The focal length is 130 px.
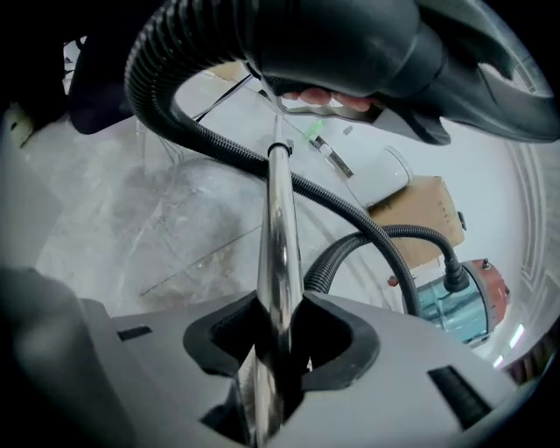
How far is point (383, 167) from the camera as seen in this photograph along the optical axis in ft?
2.708

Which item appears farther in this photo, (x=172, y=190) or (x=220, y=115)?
(x=220, y=115)

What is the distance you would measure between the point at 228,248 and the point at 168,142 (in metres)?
0.187

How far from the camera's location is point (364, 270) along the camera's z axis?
34.2cm

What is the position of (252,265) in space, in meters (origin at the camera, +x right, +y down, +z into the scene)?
(-0.032, 0.046, 0.142)

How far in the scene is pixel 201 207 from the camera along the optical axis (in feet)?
0.449

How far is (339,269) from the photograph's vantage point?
10.09 inches

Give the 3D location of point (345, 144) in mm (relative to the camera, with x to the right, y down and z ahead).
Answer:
(731, -910, 1297)

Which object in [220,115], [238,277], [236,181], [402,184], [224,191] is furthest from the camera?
[402,184]

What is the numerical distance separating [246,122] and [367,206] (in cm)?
107.3

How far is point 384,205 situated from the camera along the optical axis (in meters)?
0.916

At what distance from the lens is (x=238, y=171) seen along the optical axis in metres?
0.208

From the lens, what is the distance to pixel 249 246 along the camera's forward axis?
0.501 feet

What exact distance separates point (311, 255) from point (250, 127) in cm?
40.5

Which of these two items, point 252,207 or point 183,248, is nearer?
point 183,248

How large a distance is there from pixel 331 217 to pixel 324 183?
220mm

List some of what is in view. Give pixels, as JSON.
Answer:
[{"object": "chrome wand", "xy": [278, 235]}]

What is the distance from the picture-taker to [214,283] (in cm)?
10.8
